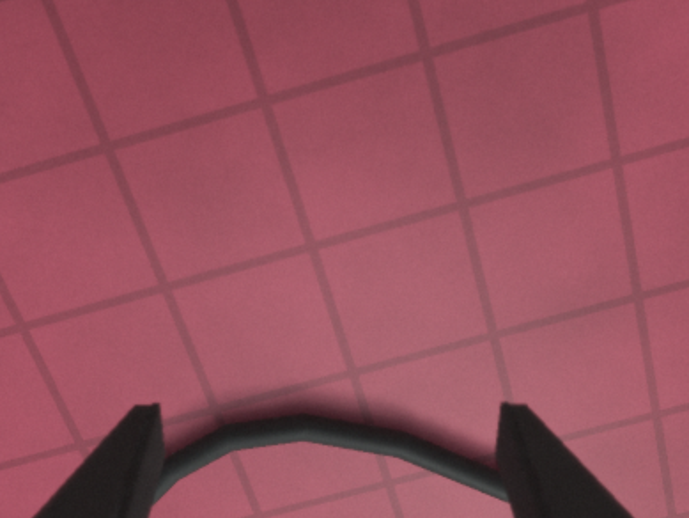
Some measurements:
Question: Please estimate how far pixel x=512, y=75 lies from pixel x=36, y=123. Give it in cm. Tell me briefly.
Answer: From pixel x=512, y=75 to pixel x=36, y=123 it is 10.0 cm.

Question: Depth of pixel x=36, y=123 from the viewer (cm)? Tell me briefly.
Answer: The camera is separated from pixel x=36, y=123 by 15.8 cm.

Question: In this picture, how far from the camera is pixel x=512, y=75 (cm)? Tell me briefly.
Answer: The depth of pixel x=512, y=75 is 16.0 cm.

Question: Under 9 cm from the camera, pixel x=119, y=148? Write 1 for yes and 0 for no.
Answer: 0

